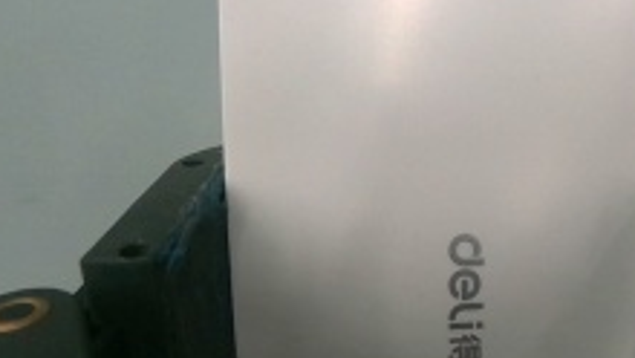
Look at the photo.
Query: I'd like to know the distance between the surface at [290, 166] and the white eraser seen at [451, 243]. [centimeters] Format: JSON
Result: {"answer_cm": 2.4}
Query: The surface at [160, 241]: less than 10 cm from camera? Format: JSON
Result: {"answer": true}
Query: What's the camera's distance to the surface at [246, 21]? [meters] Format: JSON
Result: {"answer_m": 0.084}
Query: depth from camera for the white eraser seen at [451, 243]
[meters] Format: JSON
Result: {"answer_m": 0.081}
